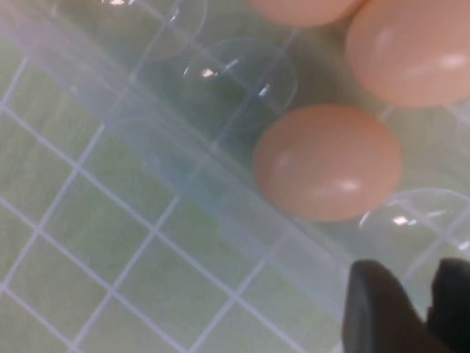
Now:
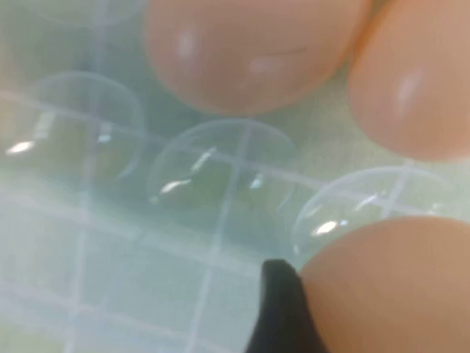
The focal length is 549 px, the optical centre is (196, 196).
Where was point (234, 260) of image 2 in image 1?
[220, 166]
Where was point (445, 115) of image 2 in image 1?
[405, 58]
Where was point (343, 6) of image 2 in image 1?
out of view
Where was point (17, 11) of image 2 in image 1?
out of view
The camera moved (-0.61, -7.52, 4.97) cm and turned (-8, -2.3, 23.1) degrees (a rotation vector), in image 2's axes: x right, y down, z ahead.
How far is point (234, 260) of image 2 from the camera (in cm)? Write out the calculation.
Same point in image 1: (220, 166)
Lens distortion: small
With the camera's turn undone = (220, 166) rotated by (8, 2.3, -23.1) degrees = (213, 78)
Shift in y = 78 − 260 = -182 px
Pixels from centre = 78 − 196 = -118 px
Depth = (focal length × move down − pixels from centre × move ahead) / shift = (549 × (-7.52) − (-118) × 4.97) / (-182) = (-4128.48 − (-586.46)) / (-182) = -3542.02 / (-182) = 19.5 cm
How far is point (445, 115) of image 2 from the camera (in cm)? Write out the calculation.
Same point in image 1: (405, 58)
Lens distortion: small
With the camera's turn undone = (405, 58) rotated by (8, 2.3, -23.1) degrees = (350, -110)
Shift in y = -110 − 115 = -225 px
Pixels from centre = -110 − 196 = -306 px
Depth = (focal length × move down − pixels from centre × move ahead) / shift = (549 × (-7.52) − (-306) × 4.97) / (-225) = (-4128.48 − (-1520.82)) / (-225) = -2607.66 / (-225) = 11.6 cm
